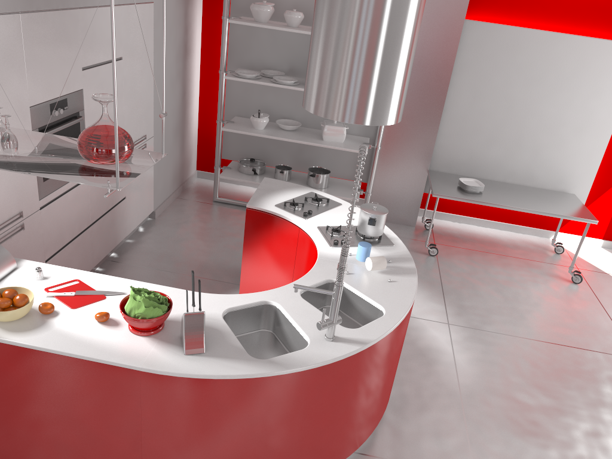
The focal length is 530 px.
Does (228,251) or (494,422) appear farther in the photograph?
(228,251)

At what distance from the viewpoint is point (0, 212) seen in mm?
2990

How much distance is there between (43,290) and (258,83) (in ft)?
10.2

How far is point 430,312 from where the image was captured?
4443 millimetres

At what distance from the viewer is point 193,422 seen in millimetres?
2302

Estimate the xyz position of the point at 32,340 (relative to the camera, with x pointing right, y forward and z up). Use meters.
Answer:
(-1.16, 2.24, -0.47)

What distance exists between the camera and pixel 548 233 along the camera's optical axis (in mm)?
6160

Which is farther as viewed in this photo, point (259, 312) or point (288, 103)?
point (288, 103)

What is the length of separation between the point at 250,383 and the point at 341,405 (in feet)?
1.86

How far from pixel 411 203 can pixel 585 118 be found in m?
1.91

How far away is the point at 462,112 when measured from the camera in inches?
215

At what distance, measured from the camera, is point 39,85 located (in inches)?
123

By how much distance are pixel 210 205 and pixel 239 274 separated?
1.46 m

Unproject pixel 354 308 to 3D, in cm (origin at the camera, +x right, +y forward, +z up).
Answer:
(27, 297, -44)

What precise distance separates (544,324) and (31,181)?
4.06m

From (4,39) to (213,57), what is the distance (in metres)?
3.29

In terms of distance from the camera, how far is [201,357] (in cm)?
228

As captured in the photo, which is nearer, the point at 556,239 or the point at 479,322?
the point at 479,322

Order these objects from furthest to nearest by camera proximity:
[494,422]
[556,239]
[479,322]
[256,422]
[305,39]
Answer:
1. [556,239]
2. [305,39]
3. [479,322]
4. [494,422]
5. [256,422]

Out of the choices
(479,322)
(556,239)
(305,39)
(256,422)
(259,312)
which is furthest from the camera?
(556,239)

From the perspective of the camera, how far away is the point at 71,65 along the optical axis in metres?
3.43

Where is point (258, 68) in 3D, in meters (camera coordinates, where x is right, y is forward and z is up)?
(-0.50, 5.57, 1.69)

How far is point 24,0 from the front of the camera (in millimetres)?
2883
